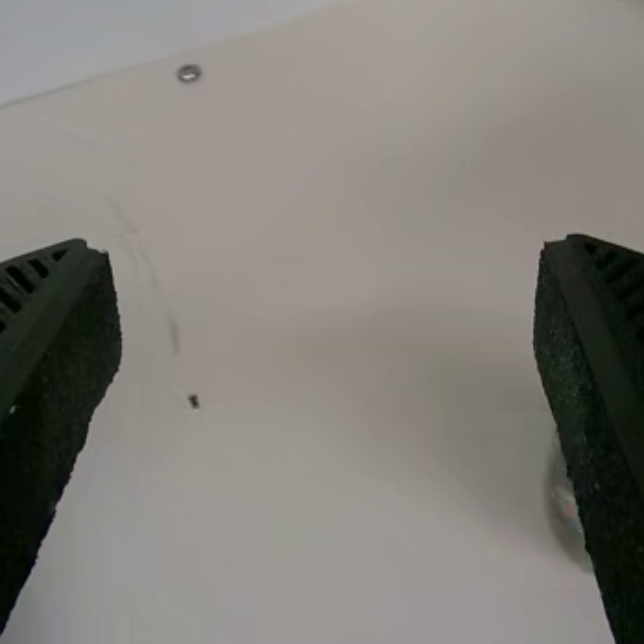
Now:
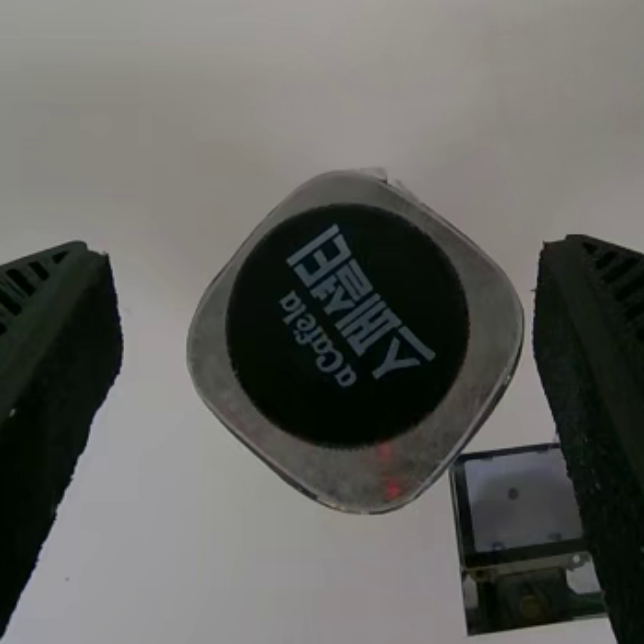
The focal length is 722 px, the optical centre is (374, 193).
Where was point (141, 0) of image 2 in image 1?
[331, 259]
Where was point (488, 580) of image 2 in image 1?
out of view
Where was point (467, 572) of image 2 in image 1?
out of view
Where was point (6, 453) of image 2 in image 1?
on the gripper
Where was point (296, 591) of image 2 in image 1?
out of view
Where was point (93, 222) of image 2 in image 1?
[345, 449]
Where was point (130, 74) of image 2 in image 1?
[340, 319]
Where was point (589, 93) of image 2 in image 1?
out of view
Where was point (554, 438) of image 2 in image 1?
out of view
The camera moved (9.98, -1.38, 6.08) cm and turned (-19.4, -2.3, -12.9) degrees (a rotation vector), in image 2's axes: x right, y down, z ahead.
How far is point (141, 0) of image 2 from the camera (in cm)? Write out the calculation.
Match in image 1: (331, 259)
Lens distortion: small
With the camera's turn undone = (331, 259) rotated by (19.4, 2.3, 12.9) degrees = (373, 4)
Shift in x = 373 - 141 = 232 px
Pixels from centre = 373 - 374 = -1 px
Depth = (focal length × move right - pixels from centre × move ahead) / shift = (722 × 9.98 - (-1) × 6.08) / 232 = (7205.56 - (-6.08)) / 232 = 7211.64 / 232 = 31.1 cm
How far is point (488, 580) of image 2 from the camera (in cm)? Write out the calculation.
Match in image 1: out of view, so can't triangulate
Estimated depth ≈ 25.6 cm
